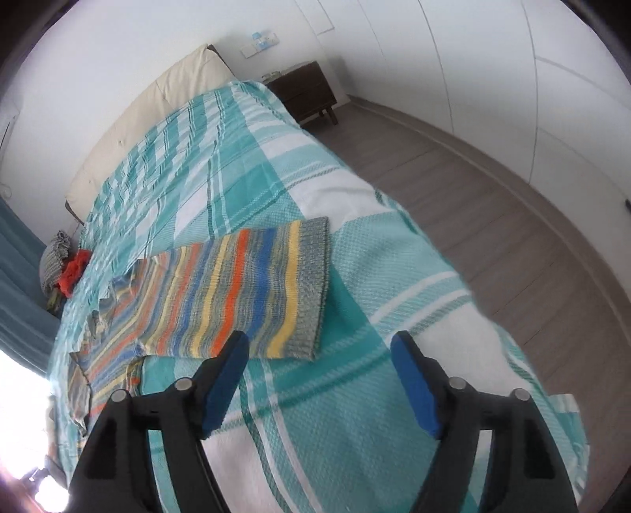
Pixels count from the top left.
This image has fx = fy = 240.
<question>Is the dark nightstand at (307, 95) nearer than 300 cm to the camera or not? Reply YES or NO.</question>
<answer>YES</answer>
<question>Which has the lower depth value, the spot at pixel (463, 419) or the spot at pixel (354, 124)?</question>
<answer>the spot at pixel (463, 419)</answer>
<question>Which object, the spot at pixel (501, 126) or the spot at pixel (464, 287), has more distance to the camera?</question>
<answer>the spot at pixel (501, 126)</answer>
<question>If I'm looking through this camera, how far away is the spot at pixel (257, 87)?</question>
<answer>97.1 cm</answer>
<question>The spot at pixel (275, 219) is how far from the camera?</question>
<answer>20.7 cm</answer>
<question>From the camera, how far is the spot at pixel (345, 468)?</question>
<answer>9.2 cm</answer>
